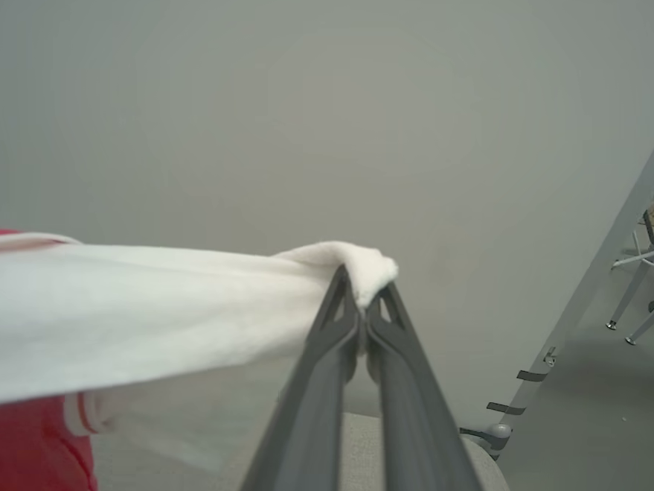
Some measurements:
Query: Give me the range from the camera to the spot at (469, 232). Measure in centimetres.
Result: That's 49.8 centimetres.
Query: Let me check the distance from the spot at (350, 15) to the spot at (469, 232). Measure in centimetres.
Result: They're about 31.4 centimetres apart.
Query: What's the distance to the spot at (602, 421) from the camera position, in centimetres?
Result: The camera is 107.5 centimetres from the spot at (602, 421).
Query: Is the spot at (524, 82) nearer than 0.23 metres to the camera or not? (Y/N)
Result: N
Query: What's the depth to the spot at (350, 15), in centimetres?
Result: 40.4 centimetres, roughly.
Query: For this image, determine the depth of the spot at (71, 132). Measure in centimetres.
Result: Roughly 56.2 centimetres from the viewpoint.
